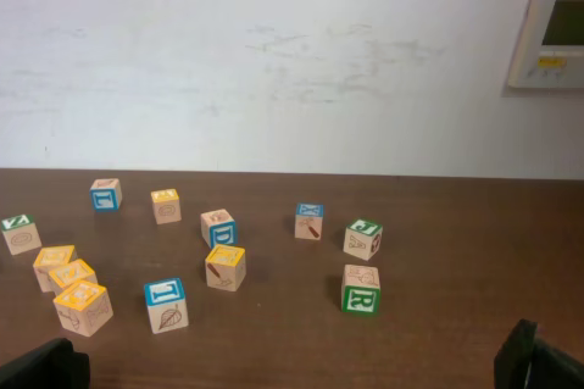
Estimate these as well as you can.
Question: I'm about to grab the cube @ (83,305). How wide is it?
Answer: 4.5 cm wide.

